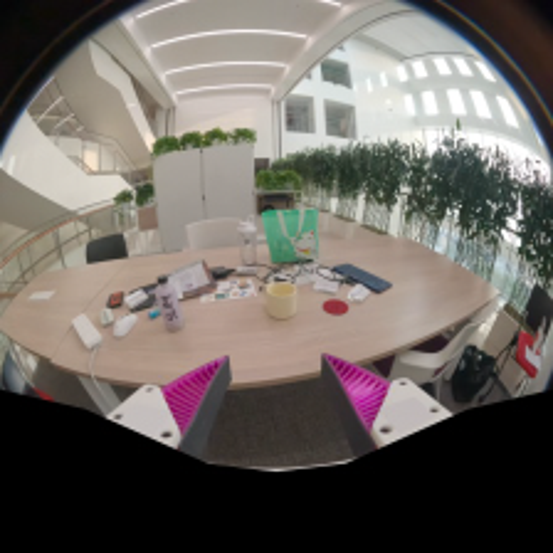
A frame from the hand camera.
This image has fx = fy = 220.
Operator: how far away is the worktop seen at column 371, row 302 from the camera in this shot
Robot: ~73.1 centimetres
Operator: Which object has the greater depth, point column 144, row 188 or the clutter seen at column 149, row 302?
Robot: point column 144, row 188
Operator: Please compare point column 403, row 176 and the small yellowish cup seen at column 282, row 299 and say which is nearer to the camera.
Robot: the small yellowish cup seen at column 282, row 299
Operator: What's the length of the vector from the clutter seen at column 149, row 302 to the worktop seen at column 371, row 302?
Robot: ~83.8 centimetres
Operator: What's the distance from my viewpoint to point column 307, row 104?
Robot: ~581.1 centimetres
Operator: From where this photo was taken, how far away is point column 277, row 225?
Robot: ~101.5 centimetres
